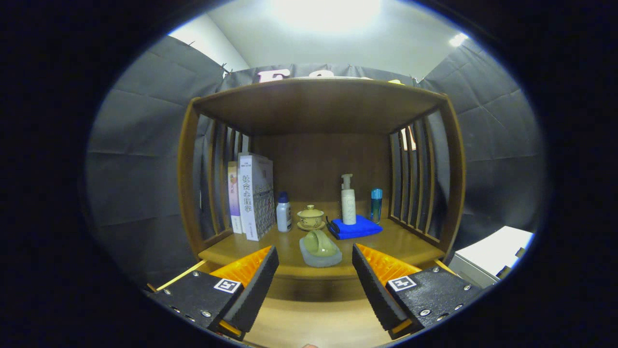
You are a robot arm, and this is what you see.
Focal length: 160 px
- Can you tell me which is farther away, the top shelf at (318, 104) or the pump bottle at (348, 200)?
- The pump bottle, it's more distant.
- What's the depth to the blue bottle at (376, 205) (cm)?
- About 46.1 centimetres from the camera.
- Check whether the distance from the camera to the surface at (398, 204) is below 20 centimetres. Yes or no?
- no
